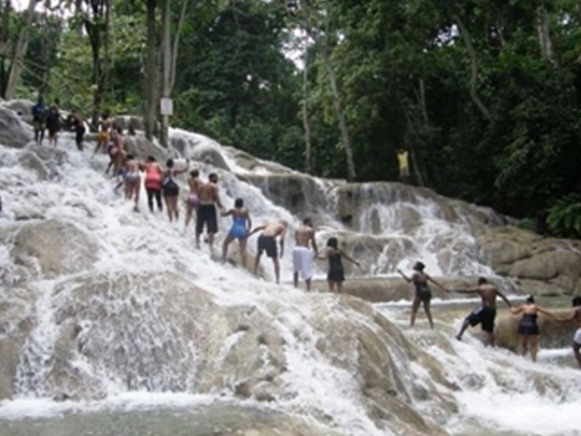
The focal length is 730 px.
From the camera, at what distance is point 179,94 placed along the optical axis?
1388 inches

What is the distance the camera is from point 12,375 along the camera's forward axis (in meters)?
7.82

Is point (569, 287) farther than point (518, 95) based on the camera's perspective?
No

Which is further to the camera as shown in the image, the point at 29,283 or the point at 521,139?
the point at 521,139

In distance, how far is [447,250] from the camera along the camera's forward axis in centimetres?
1917

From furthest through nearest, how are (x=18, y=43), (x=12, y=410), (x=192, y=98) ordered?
(x=192, y=98), (x=18, y=43), (x=12, y=410)

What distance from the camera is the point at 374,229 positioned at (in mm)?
22500

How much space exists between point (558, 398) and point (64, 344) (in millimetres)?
5989

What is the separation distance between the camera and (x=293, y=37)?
35625mm

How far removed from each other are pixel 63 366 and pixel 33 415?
105cm

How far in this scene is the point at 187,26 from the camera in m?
22.8

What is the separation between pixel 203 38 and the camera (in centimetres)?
3631

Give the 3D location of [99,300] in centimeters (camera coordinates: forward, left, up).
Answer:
(885, 232, -100)

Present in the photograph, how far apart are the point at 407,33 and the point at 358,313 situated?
1721cm

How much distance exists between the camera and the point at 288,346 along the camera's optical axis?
8148mm

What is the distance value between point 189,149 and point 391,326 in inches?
674

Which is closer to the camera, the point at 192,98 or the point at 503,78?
the point at 503,78

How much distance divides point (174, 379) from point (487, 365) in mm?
4368

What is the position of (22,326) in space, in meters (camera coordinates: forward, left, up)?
(8.48, 3.11, -1.26)

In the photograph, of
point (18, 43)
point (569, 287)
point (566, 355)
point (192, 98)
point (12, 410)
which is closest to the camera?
point (12, 410)

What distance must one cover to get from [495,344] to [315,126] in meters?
20.9

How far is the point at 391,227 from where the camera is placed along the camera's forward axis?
2222 cm

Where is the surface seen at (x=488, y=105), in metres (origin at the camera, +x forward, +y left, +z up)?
(25.84, -7.02, 3.98)
